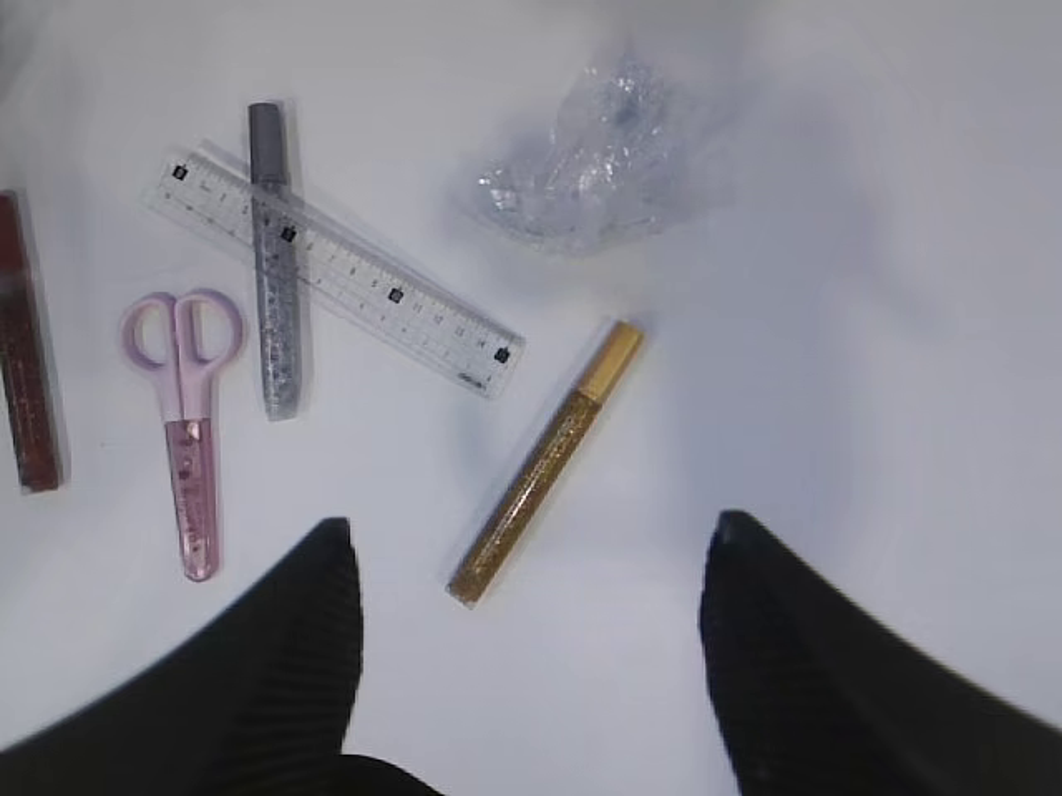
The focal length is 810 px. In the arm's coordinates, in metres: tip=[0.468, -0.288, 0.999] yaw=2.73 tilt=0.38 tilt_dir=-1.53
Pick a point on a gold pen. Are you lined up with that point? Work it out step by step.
Gold pen: pixel (540, 471)
Spot straight below the gripper: (605, 389)
Gap right in the picture: about -0.025 m
Gap up in the picture: about -0.033 m
Picture right, in the arm's axes = (cos(yaw), sin(yaw)) = (cos(2.73), sin(2.73)) = (-0.916, 0.400)
Picture up, in the arm's axes = (-sin(yaw), cos(yaw)) = (-0.400, -0.916)
Move = gap right * picture right + gap up * picture up = -0.025 * (-0.916, 0.400) + (-0.033) * (-0.400, -0.916) = (0.036, 0.020) m
Target = tip + move = (0.468, -0.288) + (0.036, 0.020) = (0.504, -0.268) m
Distance to move = sqrt(0.036^2 + 0.020^2) = 0.041 m
Lined up (within 0.02 m)? 0.041 >= 0.02, so no
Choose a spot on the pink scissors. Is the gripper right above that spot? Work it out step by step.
Pink scissors: pixel (183, 380)
Spot straight below the gripper: (605, 389)
Gap right in the picture: about -0.180 m
Gap up in the picture: about 0.001 m
Picture right, in the arm's axes = (cos(yaw), sin(yaw)) = (cos(2.73), sin(2.73)) = (-0.916, 0.400)
Picture up, in the arm's axes = (-sin(yaw), cos(yaw)) = (-0.400, -0.916)
Move = gap right * picture right + gap up * picture up = -0.180 * (-0.916, 0.400) + 0.001 * (-0.400, -0.916) = (0.164, -0.073) m
Target = tip + move = (0.468, -0.288) + (0.164, -0.073) = (0.632, -0.361) m
Distance to move = sqrt(0.164^2 + (-0.073)^2) = 0.180 m
Lined up (within 0.02 m)? 0.180 >= 0.02, so no
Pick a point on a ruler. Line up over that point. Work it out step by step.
Ruler: pixel (355, 281)
Spot straight below the gripper: (605, 389)
Gap right in the picture: about -0.103 m
Gap up in the picture: about 0.043 m
Picture right, in the arm's axes = (cos(yaw), sin(yaw)) = (cos(2.73), sin(2.73)) = (-0.916, 0.400)
Picture up, in the arm's axes = (-sin(yaw), cos(yaw)) = (-0.400, -0.916)
Move = gap right * picture right + gap up * picture up = -0.103 * (-0.916, 0.400) + 0.043 * (-0.400, -0.916) = (0.077, -0.081) m
Target = tip + move = (0.468, -0.288) + (0.077, -0.081) = (0.545, -0.369) m
Distance to move = sqrt(0.077^2 + (-0.081)^2) = 0.112 m
Lined up before moving (within 0.02 m)? 0.112 >= 0.02, so no
